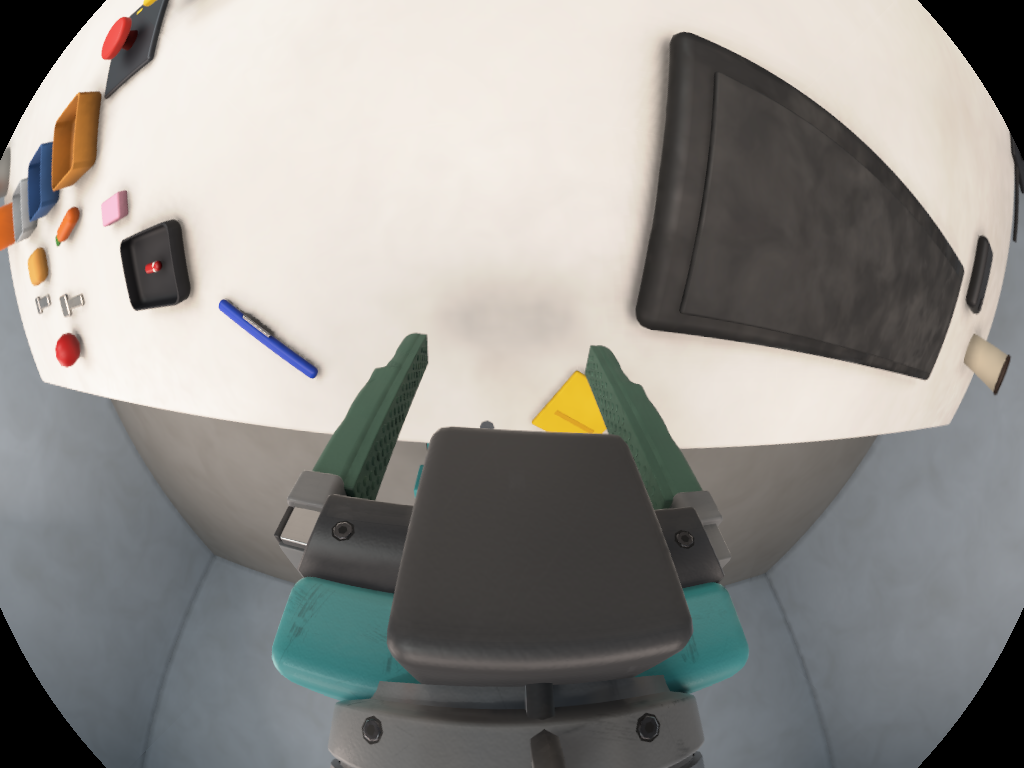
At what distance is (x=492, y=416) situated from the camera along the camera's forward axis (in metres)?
0.252

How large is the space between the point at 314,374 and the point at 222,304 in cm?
9.8

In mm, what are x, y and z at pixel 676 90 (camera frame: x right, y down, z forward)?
(91, -162, 119)

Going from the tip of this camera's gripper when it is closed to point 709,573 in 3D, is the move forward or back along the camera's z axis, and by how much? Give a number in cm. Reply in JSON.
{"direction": "back", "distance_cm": 11.8}

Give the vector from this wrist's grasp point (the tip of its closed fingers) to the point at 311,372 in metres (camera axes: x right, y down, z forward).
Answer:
(-0.146, 0.007, 0.051)

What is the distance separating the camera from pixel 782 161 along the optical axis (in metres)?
0.126

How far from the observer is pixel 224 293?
187 millimetres

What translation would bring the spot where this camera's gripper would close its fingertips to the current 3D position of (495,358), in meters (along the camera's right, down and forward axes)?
(-0.009, -0.002, 0.058)

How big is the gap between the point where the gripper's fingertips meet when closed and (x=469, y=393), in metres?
0.081

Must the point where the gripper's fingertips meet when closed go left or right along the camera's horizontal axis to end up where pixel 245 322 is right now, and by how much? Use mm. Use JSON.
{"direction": "left", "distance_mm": 198}

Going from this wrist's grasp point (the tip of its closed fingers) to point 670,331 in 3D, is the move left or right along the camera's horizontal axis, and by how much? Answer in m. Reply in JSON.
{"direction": "right", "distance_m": 0.104}

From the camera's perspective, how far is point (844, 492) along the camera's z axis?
1.638 metres

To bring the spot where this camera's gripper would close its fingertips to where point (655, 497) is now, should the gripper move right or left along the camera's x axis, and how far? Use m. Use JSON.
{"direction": "right", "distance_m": 0.043}

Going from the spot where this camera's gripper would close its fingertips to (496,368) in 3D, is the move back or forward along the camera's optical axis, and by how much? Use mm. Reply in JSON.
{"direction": "forward", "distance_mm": 62}

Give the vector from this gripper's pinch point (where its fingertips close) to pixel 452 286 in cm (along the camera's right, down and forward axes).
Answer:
(-3.5, -4.5, 3.1)

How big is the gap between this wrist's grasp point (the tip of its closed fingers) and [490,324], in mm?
52

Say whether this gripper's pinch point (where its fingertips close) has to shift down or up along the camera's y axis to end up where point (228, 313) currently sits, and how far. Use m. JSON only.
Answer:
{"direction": "up", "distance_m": 0.038}

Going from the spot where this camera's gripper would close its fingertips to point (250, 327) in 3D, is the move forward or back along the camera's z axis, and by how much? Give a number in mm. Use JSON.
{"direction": "forward", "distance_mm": 29}
